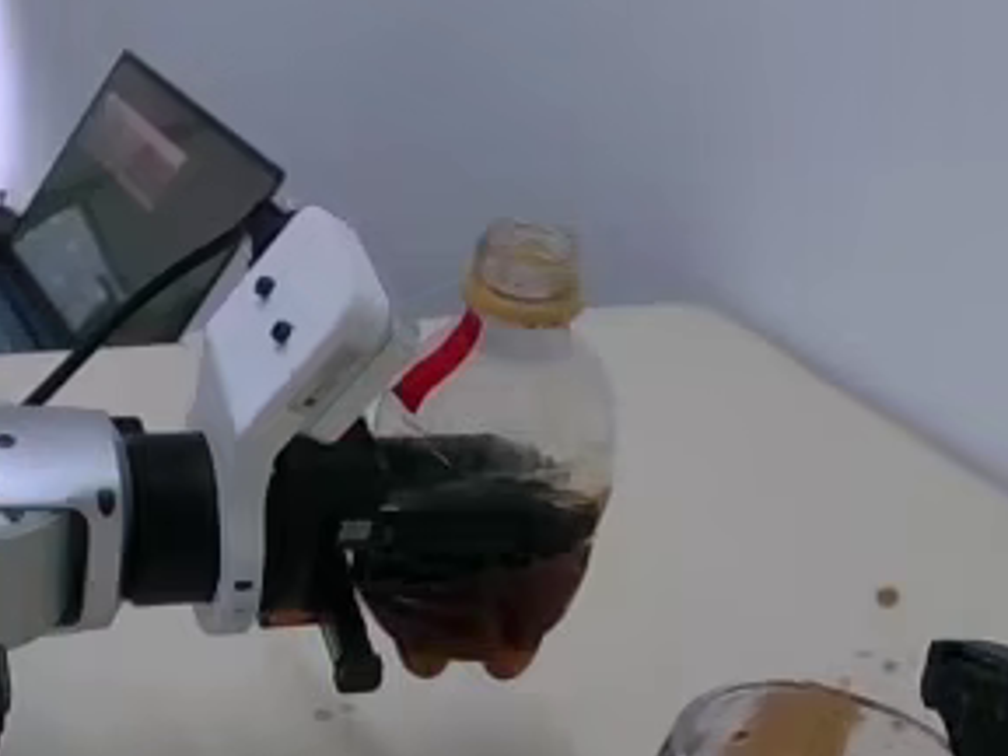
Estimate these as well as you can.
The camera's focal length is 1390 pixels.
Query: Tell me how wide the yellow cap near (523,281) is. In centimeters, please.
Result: Approximately 3.0 centimeters
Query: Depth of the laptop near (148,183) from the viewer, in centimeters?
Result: Approximately 102.6 centimeters
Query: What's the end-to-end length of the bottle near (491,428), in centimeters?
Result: Approximately 12.8 centimeters
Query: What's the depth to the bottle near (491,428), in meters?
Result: Approximately 0.382 meters
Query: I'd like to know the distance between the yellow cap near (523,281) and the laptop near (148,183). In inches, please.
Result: Approximately 28.0 inches
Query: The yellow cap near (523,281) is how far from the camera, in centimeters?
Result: Approximately 37.3 centimeters
